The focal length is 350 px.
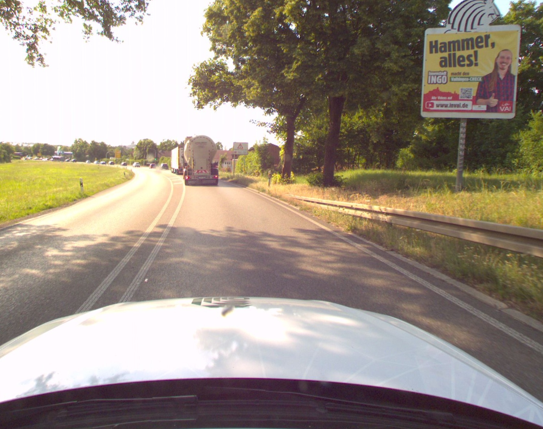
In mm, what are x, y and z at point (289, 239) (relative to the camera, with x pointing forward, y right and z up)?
(7464, 304, -472)

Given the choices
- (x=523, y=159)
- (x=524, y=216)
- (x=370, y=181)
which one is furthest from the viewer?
(x=523, y=159)

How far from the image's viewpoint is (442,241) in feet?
21.9

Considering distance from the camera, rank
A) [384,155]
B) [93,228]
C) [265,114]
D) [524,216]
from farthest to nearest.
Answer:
[384,155] → [265,114] → [93,228] → [524,216]

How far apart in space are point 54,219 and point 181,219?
3.88 meters

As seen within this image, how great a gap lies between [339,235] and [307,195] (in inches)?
244

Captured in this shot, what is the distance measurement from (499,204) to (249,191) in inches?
536

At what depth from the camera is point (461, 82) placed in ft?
37.5

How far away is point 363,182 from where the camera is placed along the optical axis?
17494mm

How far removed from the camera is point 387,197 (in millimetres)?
12320

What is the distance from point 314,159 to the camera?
33.9 meters

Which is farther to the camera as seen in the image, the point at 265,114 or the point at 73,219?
the point at 265,114

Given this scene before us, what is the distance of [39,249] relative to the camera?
243 inches

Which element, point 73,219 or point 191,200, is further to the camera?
point 191,200

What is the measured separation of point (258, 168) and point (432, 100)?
83.1 ft

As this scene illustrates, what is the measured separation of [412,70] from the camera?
11.9 m

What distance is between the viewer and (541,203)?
24.3ft

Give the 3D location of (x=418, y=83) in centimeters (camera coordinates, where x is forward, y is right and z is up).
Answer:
(1209, 474, 431)

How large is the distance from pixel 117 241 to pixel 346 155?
28.2 meters

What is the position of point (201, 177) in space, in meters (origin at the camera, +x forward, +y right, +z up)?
(25.31, -5.22, 2.64)

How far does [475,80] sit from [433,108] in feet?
4.57

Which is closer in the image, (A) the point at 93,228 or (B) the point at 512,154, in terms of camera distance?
(A) the point at 93,228

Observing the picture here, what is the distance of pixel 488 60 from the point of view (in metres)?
11.3
